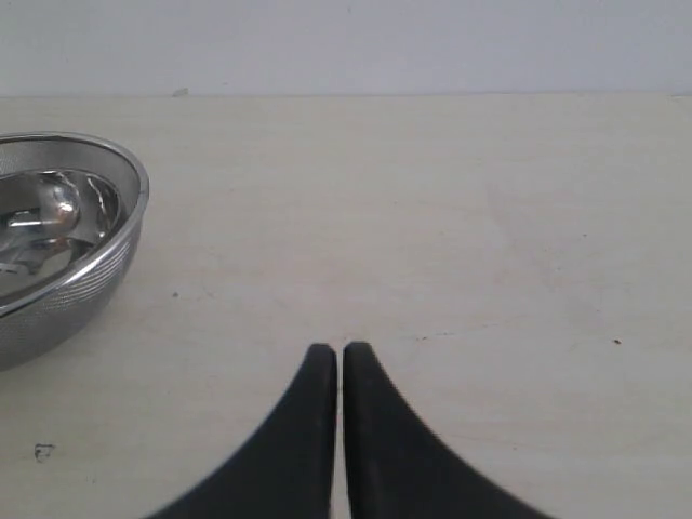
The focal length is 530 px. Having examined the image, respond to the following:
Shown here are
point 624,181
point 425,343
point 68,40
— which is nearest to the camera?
point 425,343

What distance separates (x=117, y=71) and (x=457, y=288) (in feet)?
1.65

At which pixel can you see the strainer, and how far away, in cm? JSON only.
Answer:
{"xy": [65, 249], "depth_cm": 35.8}

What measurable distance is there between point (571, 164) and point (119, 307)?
40.7cm

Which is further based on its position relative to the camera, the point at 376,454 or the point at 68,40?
the point at 68,40

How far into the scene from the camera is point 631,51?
0.60 meters

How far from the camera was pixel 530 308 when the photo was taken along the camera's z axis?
1.163 feet

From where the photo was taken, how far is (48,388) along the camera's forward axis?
0.31 meters

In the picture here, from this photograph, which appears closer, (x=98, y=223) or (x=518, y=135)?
(x=98, y=223)

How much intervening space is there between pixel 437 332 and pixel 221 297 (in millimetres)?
147

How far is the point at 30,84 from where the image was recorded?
661mm

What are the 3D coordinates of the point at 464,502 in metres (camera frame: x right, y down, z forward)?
(0.014, 0.031, 0.062)

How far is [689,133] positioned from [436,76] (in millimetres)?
270

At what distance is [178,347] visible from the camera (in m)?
0.33

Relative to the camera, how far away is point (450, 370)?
0.32 meters

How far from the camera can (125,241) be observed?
1.015 feet

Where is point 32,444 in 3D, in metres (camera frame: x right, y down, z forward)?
(-0.162, 0.109, 0.281)

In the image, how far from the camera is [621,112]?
591 mm
